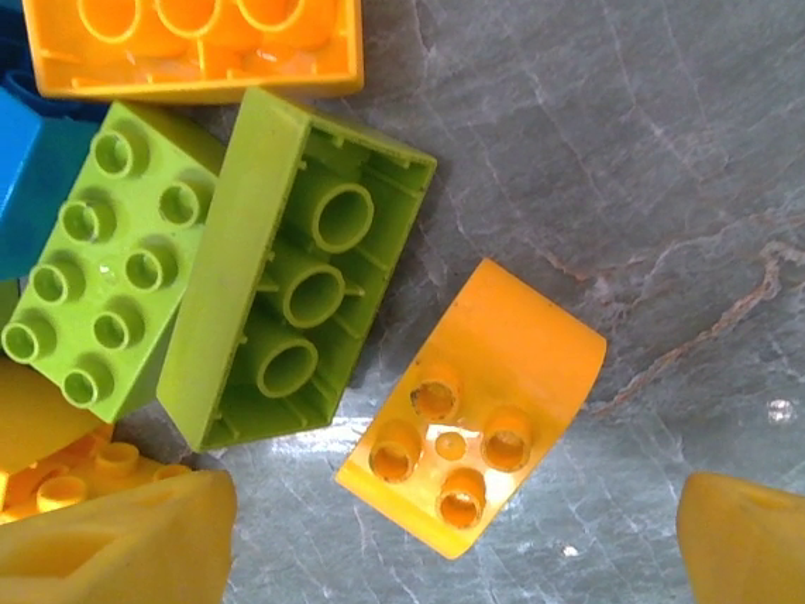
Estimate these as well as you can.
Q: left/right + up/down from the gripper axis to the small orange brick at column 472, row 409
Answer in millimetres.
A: right 3 millimetres, up 6 millimetres
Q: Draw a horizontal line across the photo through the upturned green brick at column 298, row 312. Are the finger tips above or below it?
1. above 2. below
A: 2. below
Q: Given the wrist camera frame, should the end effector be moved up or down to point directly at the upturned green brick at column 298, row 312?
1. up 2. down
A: 1. up
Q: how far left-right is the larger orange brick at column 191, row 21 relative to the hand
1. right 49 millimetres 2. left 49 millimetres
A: 2. left 49 millimetres
